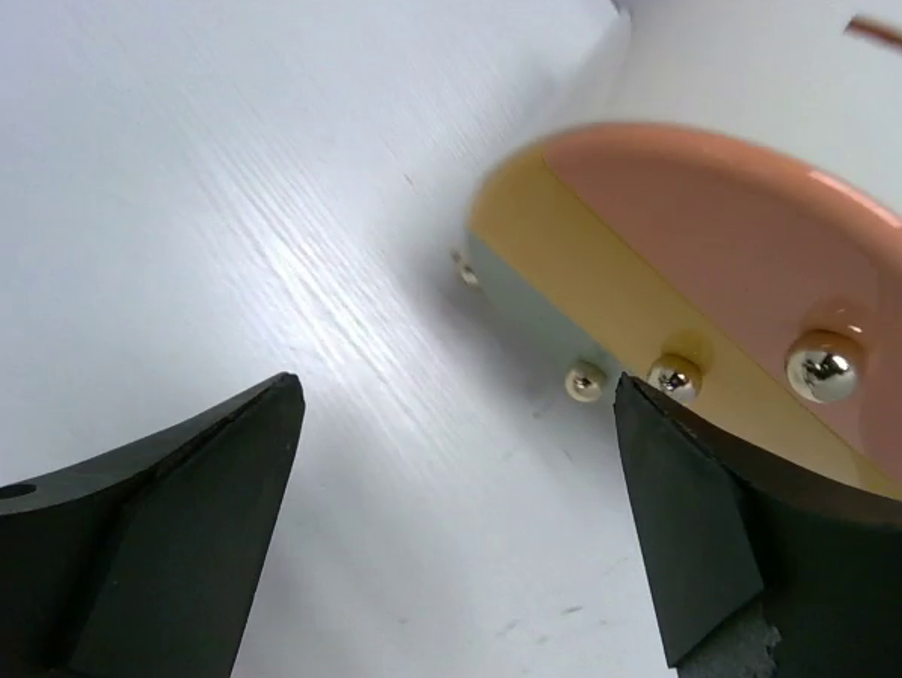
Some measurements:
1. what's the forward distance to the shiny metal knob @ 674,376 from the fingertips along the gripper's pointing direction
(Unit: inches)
I'd say 2.1 in.
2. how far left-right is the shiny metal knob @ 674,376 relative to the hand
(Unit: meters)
Maybe 0.084 m to the right.
